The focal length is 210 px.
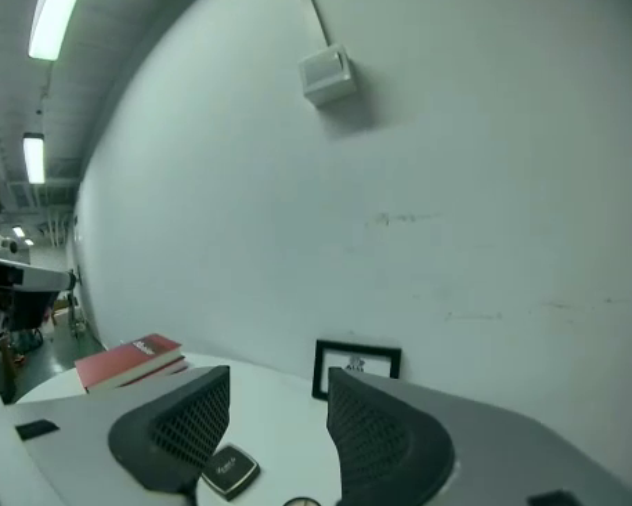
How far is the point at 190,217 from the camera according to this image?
54.2 centimetres

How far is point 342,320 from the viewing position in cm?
37.3

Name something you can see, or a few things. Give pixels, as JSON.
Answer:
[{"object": "compact", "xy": [233, 473]}]

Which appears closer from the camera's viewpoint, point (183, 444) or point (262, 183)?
point (183, 444)

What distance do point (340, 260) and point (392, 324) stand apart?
0.14 m

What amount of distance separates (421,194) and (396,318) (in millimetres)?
199

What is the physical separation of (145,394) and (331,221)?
1.143 ft

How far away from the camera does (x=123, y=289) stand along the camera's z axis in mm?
900

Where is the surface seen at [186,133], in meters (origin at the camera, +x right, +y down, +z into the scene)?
(-0.388, -0.387, 0.527)

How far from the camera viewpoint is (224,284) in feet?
1.63

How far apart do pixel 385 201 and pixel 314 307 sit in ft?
0.74

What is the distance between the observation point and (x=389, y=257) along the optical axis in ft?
1.10

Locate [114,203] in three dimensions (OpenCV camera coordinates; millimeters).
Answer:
(-1188, -328, 886)

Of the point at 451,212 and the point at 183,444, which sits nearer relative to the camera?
the point at 183,444

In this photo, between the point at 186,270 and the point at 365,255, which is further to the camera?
the point at 186,270

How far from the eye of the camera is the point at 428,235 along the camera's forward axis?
0.31m

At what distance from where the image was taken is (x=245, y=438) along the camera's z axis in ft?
0.80

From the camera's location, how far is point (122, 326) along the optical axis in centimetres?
100.6
